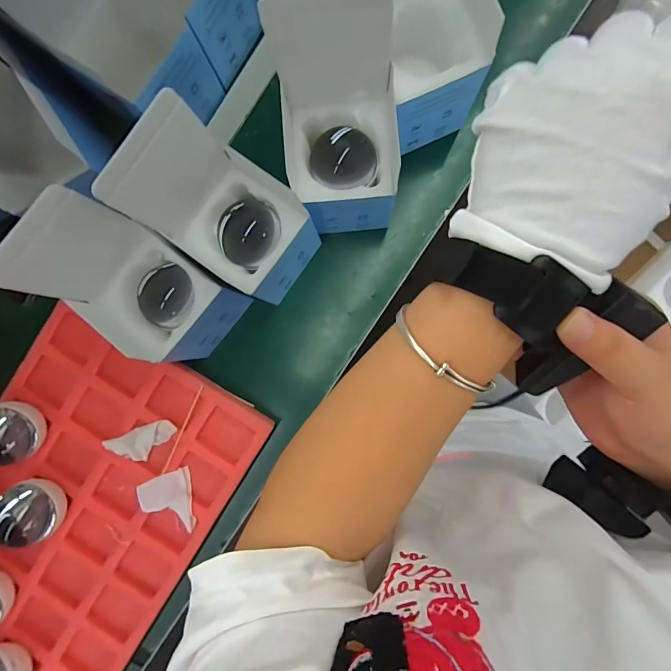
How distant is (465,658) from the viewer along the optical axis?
0.140 meters

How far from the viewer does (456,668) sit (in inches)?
5.39

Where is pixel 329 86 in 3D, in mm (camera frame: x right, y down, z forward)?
(-5, -229, 353)

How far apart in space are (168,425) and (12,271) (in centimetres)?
26.1

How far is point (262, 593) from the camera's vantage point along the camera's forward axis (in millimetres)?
179

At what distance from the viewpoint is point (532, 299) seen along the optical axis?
0.544 ft

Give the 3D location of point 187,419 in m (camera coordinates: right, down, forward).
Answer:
(-0.193, 0.109, 0.501)

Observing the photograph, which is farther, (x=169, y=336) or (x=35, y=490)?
(x=35, y=490)

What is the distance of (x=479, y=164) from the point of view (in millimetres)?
190

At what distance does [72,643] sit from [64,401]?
32.5 cm

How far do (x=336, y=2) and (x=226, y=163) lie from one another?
0.552 ft

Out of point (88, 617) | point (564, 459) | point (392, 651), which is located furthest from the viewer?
point (88, 617)

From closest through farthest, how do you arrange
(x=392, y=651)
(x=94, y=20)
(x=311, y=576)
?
(x=392, y=651)
(x=311, y=576)
(x=94, y=20)

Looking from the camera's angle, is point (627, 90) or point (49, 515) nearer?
point (627, 90)

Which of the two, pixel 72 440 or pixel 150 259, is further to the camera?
pixel 72 440

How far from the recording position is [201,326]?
43.3 centimetres

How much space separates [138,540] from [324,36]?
60.3cm

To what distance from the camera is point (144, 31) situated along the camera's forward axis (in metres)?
0.463

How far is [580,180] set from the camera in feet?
0.511

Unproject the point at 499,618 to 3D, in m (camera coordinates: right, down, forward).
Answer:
(0.068, 0.118, 0.160)

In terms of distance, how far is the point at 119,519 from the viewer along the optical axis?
0.512 meters

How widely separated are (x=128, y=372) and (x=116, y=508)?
0.179m

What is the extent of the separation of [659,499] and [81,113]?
680 millimetres
